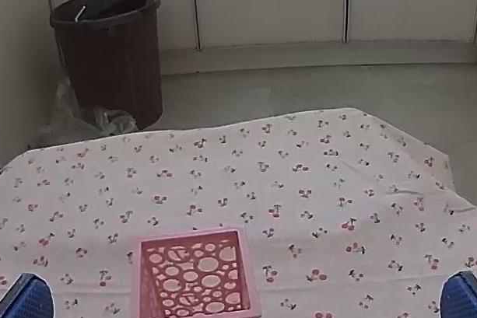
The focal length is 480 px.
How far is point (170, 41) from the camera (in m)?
1.269
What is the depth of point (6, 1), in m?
0.936
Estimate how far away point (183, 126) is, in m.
1.127
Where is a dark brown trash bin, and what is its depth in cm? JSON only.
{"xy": [108, 29], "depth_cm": 94.5}
